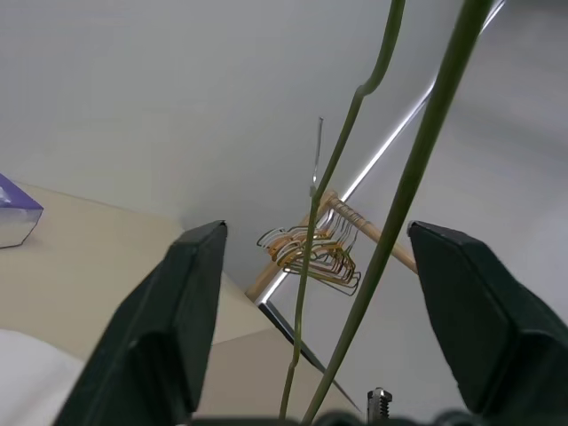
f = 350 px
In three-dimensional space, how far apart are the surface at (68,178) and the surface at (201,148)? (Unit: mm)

approx. 281 millimetres

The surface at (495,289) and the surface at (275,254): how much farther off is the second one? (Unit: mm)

approx. 656 millimetres

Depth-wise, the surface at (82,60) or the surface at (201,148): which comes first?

the surface at (82,60)

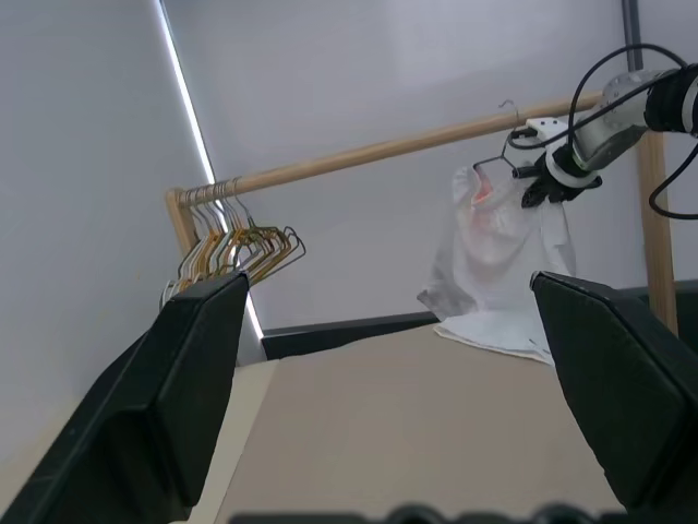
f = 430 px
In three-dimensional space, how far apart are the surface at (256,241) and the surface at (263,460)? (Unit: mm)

approx. 430 millimetres

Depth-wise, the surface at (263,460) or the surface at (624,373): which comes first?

the surface at (624,373)

